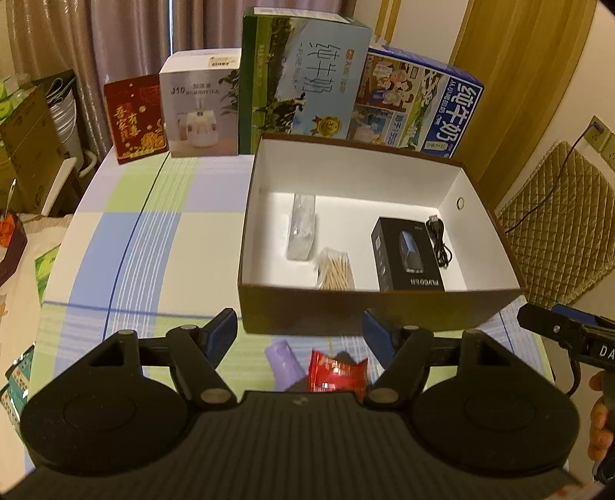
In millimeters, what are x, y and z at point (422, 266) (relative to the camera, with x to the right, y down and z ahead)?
(167, 29, 366)

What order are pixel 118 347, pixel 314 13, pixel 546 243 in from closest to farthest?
pixel 118 347
pixel 314 13
pixel 546 243

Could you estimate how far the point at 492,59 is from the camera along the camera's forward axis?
18.85 inches

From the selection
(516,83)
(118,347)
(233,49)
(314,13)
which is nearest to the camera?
(118,347)

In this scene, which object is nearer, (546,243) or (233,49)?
(233,49)

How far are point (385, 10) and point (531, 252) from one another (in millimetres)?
942

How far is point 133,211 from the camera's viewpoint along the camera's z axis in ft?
1.358

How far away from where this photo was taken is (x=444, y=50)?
51.3 centimetres

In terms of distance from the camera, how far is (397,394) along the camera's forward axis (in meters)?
0.060

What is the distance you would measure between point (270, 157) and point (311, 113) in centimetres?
13.5

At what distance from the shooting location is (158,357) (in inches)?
3.37

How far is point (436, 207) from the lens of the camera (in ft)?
1.657

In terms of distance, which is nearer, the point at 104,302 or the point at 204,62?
the point at 104,302

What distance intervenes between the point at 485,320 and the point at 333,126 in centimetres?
42.3

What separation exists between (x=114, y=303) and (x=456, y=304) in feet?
1.393

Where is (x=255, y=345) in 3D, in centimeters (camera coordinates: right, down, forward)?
(-5.3, 11.9, 32.4)

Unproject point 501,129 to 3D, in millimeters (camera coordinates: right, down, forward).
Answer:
(610, -350, 659)

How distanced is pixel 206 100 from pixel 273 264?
11.74 inches

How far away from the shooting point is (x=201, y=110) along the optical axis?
43.6cm

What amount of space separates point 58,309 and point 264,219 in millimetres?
350

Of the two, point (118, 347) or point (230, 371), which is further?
point (230, 371)

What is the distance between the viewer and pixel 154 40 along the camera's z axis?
0.954 meters

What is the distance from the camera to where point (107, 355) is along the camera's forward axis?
7.3 centimetres
